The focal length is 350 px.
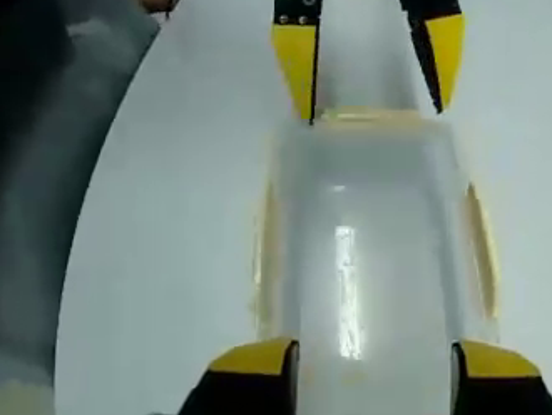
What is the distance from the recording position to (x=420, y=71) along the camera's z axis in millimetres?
299

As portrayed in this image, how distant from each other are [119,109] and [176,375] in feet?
0.881

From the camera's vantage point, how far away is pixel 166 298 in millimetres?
242

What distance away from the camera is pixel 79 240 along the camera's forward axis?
0.280 m

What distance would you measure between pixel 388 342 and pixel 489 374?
5.22 inches

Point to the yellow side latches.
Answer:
(477, 246)

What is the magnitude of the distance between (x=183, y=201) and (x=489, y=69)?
31.9cm

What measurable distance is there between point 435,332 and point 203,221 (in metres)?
0.181

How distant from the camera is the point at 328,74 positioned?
31.4 centimetres

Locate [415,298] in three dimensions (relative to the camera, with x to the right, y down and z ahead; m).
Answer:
(0.087, 0.061, 0.210)

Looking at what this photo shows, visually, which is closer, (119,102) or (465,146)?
(465,146)

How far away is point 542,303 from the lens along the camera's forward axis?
185mm

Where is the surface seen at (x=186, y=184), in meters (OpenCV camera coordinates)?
(-0.075, -0.017, 0.284)

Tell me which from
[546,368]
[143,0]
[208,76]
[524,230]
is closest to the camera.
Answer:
[546,368]

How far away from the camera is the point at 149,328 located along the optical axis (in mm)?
234

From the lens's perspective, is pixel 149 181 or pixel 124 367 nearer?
pixel 124 367

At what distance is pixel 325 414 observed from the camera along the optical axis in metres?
0.189

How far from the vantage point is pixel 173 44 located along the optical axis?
386 mm
